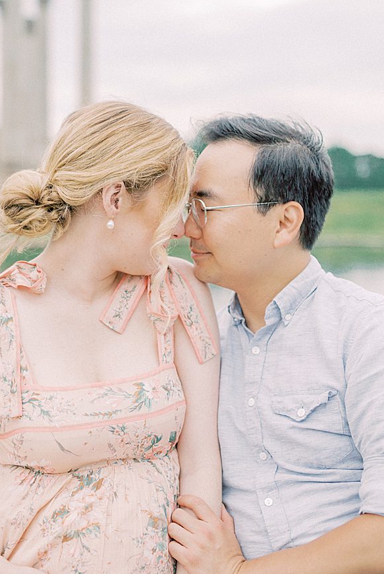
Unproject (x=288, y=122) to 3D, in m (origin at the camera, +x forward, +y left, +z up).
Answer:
(2.59, -0.30, 0.52)

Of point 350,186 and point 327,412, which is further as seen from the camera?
point 350,186

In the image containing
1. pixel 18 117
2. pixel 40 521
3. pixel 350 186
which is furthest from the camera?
pixel 350 186

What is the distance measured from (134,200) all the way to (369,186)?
39.5 meters

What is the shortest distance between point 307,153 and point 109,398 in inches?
38.3

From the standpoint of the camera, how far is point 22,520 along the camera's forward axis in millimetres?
2172

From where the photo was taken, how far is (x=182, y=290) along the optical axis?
253 centimetres

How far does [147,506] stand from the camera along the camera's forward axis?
7.34ft

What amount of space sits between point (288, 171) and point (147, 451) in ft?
3.02

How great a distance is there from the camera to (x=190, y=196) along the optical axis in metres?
2.53

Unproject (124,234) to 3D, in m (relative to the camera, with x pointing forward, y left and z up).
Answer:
(2.33, 0.19, 0.15)

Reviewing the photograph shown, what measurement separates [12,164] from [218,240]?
105ft

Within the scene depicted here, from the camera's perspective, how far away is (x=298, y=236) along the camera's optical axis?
2584 millimetres

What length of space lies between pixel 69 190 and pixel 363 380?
3.08ft

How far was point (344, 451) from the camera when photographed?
7.81 feet

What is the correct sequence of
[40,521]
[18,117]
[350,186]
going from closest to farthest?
[40,521] → [18,117] → [350,186]

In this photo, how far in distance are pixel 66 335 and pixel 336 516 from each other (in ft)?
2.91

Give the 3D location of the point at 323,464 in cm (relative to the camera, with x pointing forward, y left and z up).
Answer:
(239, -37, -49)

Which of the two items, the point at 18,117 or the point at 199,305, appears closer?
the point at 199,305

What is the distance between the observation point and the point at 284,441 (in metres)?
2.41

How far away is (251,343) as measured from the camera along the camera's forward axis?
2.57 metres

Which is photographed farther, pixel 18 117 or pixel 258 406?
pixel 18 117

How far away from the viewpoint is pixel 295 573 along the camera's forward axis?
7.12ft
